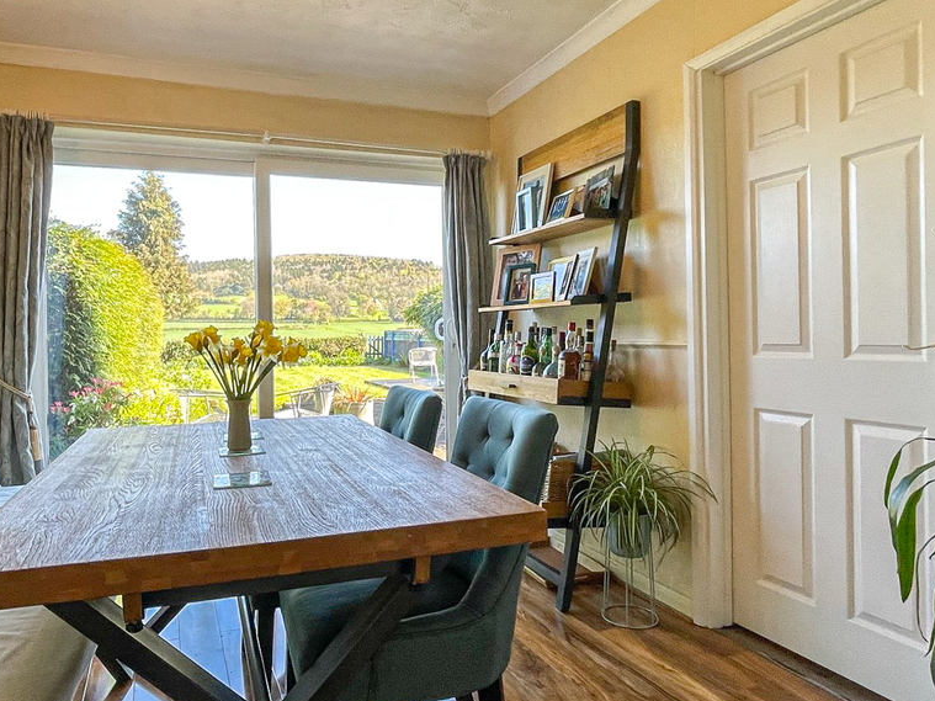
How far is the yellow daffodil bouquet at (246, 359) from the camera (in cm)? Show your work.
Edges: (226, 396), (300, 341)
Real span ≈ 25.6 cm
Span in the image = √((300 - 226)² + (396 - 341)²) = 92 px
Focal length ≈ 690 px
Depth = focal length × real span / span in the image = 690 × 25.6 / 92 = 192.0 cm
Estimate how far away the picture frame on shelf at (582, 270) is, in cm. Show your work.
Edges: (588, 247), (577, 298)
Real span ≈ 23.7 cm
Span in the image = √((588 - 577)² + (298 - 247)²) = 52 px
Depth = focal length × real span / span in the image = 690 × 23.7 / 52 = 314.5 cm
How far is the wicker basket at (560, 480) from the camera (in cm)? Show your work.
Edges: (562, 452), (553, 518)
Real span ≈ 28.4 cm
Span in the image = √((562 - 553)² + (518 - 452)²) = 67 px
Depth = focal length × real span / span in the image = 690 × 28.4 / 67 = 292.5 cm
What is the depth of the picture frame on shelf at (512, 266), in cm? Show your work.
Edges: (520, 245), (511, 302)
Real span ≈ 32.2 cm
Span in the image = √((520 - 511)² + (302 - 245)²) = 58 px
Depth = focal length × real span / span in the image = 690 × 32.2 / 58 = 383.1 cm
